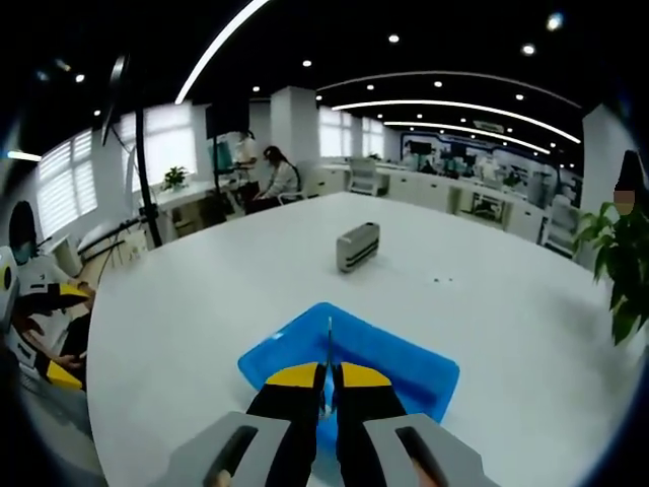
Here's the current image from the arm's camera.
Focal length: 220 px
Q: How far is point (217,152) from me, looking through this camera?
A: approximately 1468 millimetres
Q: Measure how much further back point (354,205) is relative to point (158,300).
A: approximately 549 millimetres
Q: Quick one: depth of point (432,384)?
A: approximately 167 millimetres
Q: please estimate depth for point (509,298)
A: approximately 298 millimetres
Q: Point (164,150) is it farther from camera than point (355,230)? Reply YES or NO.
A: YES
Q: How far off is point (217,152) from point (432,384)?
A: approximately 1944 millimetres
